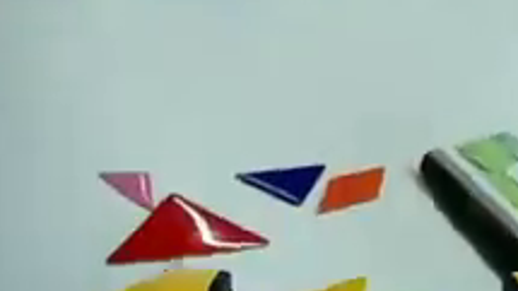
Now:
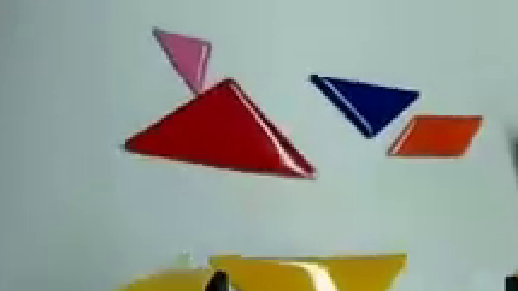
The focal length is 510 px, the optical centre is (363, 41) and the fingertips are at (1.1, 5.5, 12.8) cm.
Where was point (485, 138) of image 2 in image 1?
[391, 179]
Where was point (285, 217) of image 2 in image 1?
[256, 277]
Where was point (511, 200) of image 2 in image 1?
[430, 213]
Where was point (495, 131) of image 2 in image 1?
[397, 171]
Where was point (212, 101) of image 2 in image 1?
[165, 212]
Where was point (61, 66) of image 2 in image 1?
[33, 216]
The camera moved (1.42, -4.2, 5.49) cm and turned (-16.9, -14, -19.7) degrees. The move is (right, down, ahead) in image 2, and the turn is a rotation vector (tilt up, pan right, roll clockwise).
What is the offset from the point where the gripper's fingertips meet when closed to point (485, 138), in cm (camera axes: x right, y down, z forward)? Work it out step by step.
Match in image 1: (391, 179)
Lens distortion: small
Corrected for the turn = (391, 179) rotated by (16.9, 14, 19.7) degrees = (492, 52)
Disparity in y = 52 − 138 = -86 px
Pixels from centre = 52 − 41 = 11 px
Depth = (focal length × move down − pixels from centre × move ahead) / disparity = (510 × (-4.2) − 11 × 5.49) / (-86) = (-2142 − 60.39) / (-86) = -2202.39 / (-86) = 25.6 cm
Right of the camera ≈ 6.3 cm
Down from the camera ≈ 5.0 cm
From the fingertips = (right, down, depth) − fingertips = (6.3, 5.0, 25.6) − (1.1, 5.5, 12.8) = (5.2, -0.5, 12.8) cm
Between the fingers? no
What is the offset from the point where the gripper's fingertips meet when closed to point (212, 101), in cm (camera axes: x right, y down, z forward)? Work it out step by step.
Match in image 1: (165, 212)
Lens distortion: too large to triangulate
Estimated depth ≈ 21.9 cm
Right of the camera ≈ -6.7 cm
Down from the camera ≈ 2.7 cm
From the fingertips = (right, down, depth) − fingertips = (-6.7, 2.7, 21.9) − (1.1, 5.5, 12.8) = (-7.8, -2.8, 9.1) cm
Between the fingers? no
